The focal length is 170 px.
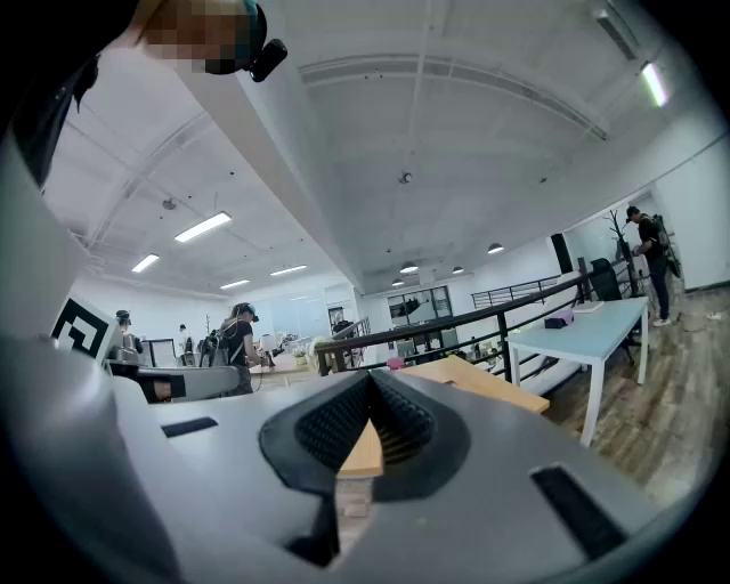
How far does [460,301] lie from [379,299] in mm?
3636

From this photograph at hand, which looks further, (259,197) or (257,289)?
(257,289)

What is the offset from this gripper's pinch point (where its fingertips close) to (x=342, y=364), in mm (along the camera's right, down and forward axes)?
(-200, 534, 1128)

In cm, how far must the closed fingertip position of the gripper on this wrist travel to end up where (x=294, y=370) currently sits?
172.3

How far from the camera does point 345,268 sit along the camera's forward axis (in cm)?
347.5

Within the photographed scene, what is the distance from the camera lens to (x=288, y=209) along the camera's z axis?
1300 mm

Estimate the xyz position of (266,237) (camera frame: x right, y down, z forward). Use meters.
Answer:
(-2.810, -1.354, 4.145)

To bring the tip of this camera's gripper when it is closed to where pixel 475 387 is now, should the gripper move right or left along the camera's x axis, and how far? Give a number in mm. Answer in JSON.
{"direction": "right", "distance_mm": 479}

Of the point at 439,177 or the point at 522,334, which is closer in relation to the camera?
the point at 522,334

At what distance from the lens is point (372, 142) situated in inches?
80.85

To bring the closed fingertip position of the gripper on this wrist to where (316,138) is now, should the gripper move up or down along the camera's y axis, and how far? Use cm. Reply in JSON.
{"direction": "up", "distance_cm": 207.4}

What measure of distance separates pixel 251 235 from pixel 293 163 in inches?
151.00

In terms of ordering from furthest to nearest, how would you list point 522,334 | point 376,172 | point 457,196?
point 457,196 → point 376,172 → point 522,334

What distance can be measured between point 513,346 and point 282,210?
4321 millimetres

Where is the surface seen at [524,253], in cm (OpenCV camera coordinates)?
(507.2, -111.5, 446.3)

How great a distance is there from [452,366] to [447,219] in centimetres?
466.5

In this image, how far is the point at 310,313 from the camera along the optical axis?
17.970 ft

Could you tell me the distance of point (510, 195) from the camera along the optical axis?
349.6cm

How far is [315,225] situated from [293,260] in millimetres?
4547

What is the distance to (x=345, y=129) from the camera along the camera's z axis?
1.786 meters

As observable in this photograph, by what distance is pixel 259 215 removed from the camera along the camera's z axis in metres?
3.220

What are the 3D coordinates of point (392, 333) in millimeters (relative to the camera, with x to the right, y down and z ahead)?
(171, 342, 1242)

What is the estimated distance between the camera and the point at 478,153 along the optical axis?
2287 millimetres

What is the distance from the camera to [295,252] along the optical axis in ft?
17.413

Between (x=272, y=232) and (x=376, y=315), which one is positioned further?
(x=376, y=315)

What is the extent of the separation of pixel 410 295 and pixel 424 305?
768 millimetres

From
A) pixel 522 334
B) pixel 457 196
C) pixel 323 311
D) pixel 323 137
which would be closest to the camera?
pixel 522 334
